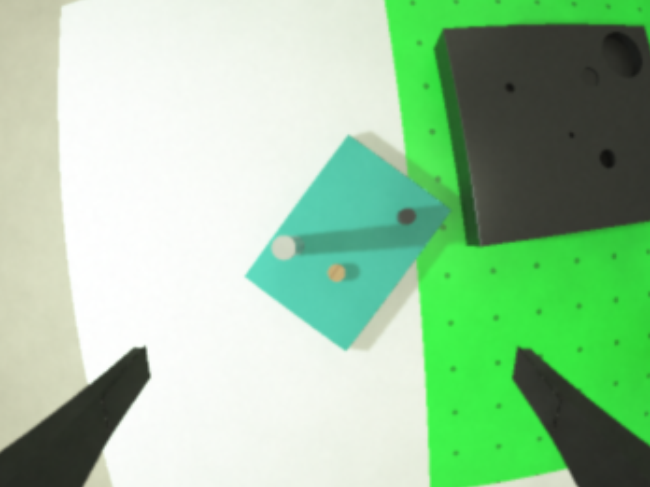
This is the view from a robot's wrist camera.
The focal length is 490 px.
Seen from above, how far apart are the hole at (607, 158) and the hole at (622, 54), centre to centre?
9 centimetres.
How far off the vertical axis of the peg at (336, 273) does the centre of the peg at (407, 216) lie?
7 centimetres.
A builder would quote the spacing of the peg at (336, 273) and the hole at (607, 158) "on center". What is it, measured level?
22 centimetres.
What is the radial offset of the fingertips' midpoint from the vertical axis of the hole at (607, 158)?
23 centimetres.
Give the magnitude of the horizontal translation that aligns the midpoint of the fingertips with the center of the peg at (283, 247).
5 centimetres.
